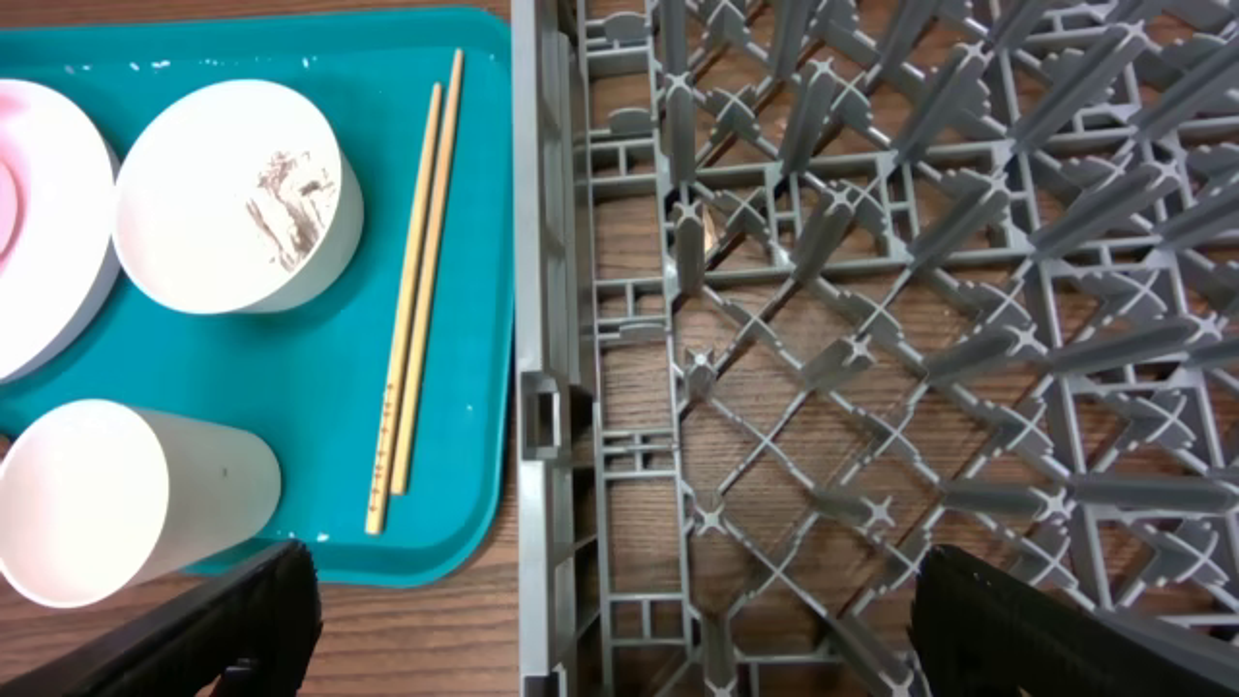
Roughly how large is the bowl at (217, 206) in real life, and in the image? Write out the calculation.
True size ~ 11.9 cm
Edge pixels: (119, 196), (361, 196)
Size in pixels = 361 - 119 = 242 px
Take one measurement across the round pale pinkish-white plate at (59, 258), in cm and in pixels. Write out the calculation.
True size ~ 14.8 cm
Edge pixels: (60, 95), (60, 351)
Size in pixels = 351 - 95 = 256 px
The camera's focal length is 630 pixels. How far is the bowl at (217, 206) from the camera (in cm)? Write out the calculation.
Depth = focal length * true size / size in pixels = 630 * 11.9 / 242 = 31.0 cm
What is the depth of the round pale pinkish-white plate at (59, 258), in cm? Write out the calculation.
Depth = focal length * true size / size in pixels = 630 * 14.8 / 256 = 36.4 cm
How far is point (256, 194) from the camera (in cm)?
30.2
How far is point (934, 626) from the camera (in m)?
0.090
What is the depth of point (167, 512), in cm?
23.5
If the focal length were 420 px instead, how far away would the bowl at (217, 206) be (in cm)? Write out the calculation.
Depth = focal length * true size / size in pixels = 420 * 11.9 / 242 = 20.7 cm
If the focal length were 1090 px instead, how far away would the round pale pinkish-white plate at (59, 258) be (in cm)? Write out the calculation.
Depth = focal length * true size / size in pixels = 1090 * 14.8 / 256 = 63.0 cm
